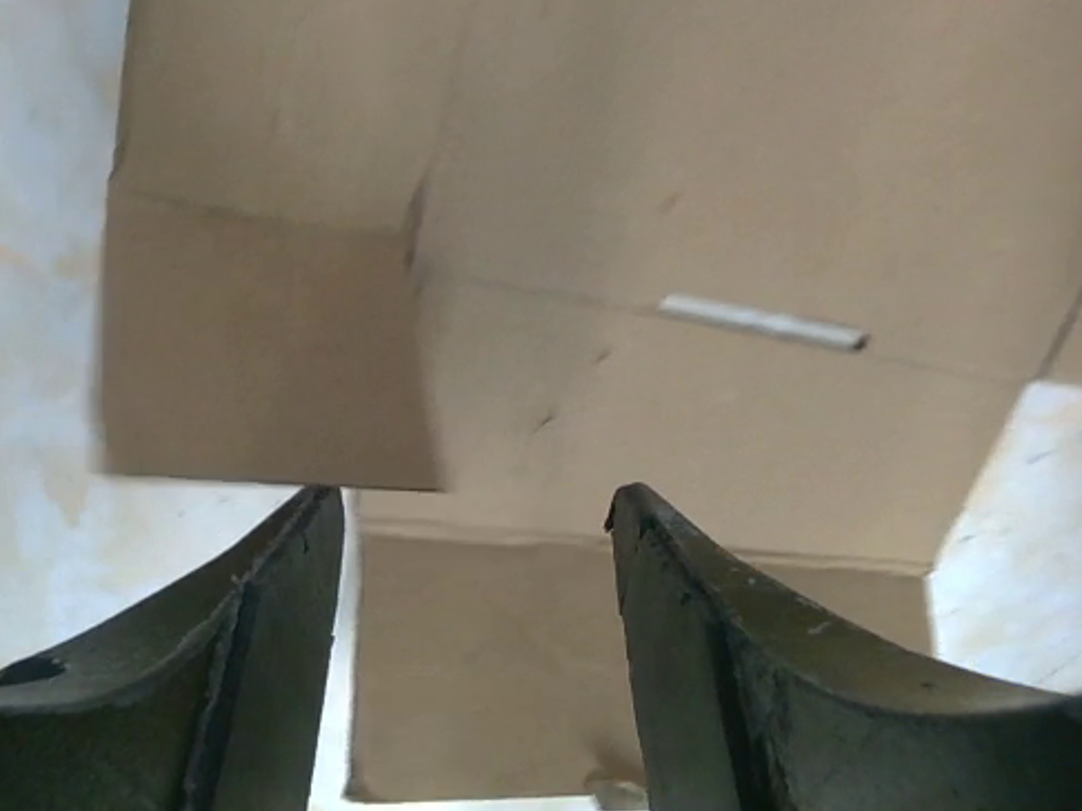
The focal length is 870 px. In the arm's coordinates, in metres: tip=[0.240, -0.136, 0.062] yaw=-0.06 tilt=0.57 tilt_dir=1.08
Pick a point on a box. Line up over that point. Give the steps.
Box: pixel (458, 114)
Going straight down, the gripper lands at: (431, 402)
Error right in the image ≈ 0.007 m
Error up in the image ≈ 0.063 m
Image right, in the arm's axes = (cos(yaw), sin(yaw)) = (cos(-0.06), sin(-0.06)) = (0.998, -0.060)
Image up, in the arm's axes = (-sin(yaw), cos(yaw)) = (0.060, 0.998)
Move = error right · image right + error up · image up = 0.007 · (0.998, -0.060) + 0.063 · (0.060, 0.998) = (0.011, 0.062) m
Target = tip + move = (0.240, -0.136) + (0.011, 0.062) = (0.251, -0.074) m
Length of the move = √(0.011² + 0.062²) = 0.063 m
Lined up before moving (within 0.02 m)? 0.063 ≥ 0.02, so no
